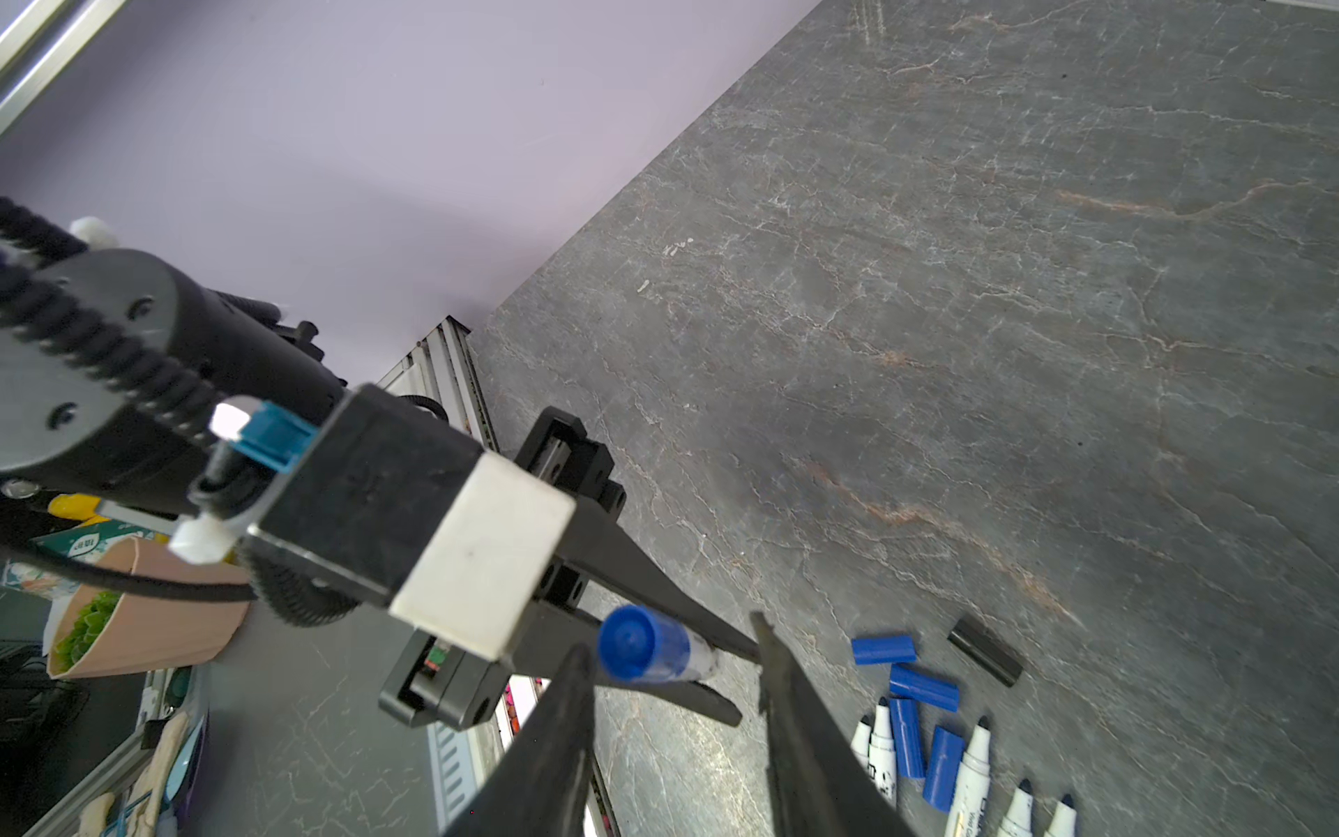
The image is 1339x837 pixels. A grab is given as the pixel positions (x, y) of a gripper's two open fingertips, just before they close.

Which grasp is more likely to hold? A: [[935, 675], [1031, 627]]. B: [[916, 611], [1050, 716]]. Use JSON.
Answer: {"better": "B", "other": "blocked"}

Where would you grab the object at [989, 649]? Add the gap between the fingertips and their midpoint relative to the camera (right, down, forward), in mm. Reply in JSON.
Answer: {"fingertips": [[930, 617], [1042, 691]], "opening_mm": 57, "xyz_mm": [169, 129, 261]}

